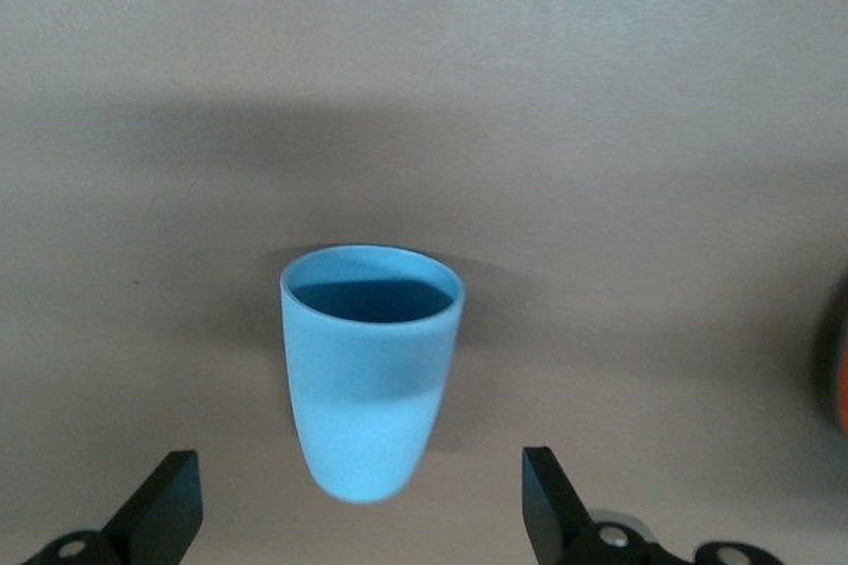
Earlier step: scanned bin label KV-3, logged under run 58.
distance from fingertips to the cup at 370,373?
60 mm
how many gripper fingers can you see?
There are two gripper fingers in view.
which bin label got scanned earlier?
KV-3
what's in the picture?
A light blue cup stands on a plain grey-beige surface between two black gripper fingers, with part of a dark and red-orange object at the right edge.
